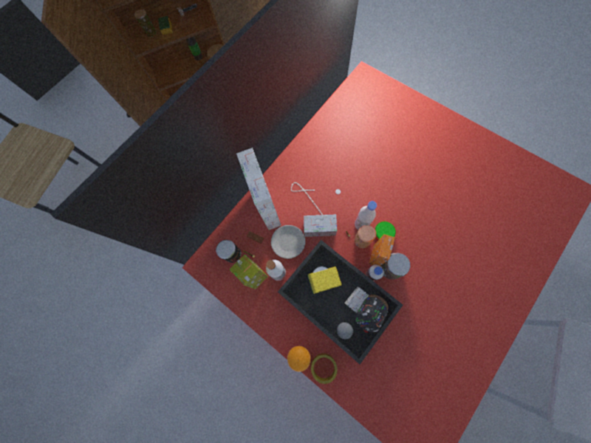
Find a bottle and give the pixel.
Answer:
(366, 215)

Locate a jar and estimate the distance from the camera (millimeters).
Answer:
(371, 313), 961 millimeters

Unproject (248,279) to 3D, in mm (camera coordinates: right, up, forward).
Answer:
(-158, -196, 980)

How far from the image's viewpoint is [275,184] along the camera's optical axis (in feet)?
4.267

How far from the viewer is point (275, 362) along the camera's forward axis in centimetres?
167.4

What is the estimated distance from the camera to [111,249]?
1.938 m

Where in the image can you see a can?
(228, 251)

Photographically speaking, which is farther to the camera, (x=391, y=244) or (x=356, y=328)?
(x=356, y=328)

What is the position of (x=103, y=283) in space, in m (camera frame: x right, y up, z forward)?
(-1.240, -0.398, 1.873)

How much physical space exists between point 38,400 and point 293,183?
6.430ft

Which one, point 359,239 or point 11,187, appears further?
point 11,187

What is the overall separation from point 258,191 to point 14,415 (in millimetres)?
2061

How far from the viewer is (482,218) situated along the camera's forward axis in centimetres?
120.0

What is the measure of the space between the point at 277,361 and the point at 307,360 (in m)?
0.741

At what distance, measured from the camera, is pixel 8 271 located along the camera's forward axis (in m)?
1.934

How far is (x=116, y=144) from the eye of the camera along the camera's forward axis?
218.1cm

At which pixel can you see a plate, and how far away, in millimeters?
[288,241], 1215 millimeters

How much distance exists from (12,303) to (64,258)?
1.318 ft

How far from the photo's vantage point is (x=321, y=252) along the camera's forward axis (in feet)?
3.917

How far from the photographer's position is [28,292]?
1.883 m

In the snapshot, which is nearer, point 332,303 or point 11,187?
point 332,303
